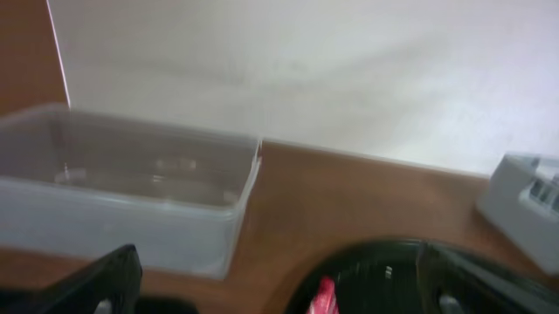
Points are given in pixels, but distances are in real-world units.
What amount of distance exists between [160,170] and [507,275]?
0.48 metres

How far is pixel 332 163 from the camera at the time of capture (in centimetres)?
58.3

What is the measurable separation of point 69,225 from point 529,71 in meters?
0.74

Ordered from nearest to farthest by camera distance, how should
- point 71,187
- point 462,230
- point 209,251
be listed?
point 209,251 → point 71,187 → point 462,230

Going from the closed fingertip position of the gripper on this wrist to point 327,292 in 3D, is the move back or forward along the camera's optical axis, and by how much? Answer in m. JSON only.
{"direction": "forward", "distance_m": 0.150}

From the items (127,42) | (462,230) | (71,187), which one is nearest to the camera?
(71,187)

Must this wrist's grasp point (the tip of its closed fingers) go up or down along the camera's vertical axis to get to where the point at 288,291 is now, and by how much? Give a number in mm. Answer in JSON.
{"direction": "down", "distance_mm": 108}

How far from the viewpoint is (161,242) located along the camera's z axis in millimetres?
266

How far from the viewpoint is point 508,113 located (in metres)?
0.55

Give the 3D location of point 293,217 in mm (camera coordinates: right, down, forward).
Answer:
(19, 87, 410)

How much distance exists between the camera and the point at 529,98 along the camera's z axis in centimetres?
53.5

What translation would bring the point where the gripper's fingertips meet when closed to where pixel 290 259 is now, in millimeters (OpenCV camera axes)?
(13, 88, 244)

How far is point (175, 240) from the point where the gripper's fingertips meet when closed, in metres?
0.20

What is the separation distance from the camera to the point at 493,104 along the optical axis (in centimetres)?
54.8

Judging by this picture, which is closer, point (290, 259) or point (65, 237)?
point (65, 237)

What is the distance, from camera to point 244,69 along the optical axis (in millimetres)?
577

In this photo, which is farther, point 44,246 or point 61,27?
point 61,27

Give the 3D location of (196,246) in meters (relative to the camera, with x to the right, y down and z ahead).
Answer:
(-0.080, 0.084, 0.266)

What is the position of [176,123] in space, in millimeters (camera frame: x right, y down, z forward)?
(-238, -78, 649)

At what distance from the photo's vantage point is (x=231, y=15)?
1.759 ft

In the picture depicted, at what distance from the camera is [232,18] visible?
0.54m

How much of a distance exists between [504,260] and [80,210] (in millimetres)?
516

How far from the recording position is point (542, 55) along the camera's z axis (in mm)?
501

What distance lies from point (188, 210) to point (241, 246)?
0.13m

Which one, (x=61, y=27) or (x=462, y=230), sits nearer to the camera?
(x=462, y=230)

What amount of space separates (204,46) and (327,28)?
244 mm

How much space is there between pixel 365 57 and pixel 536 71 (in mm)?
309
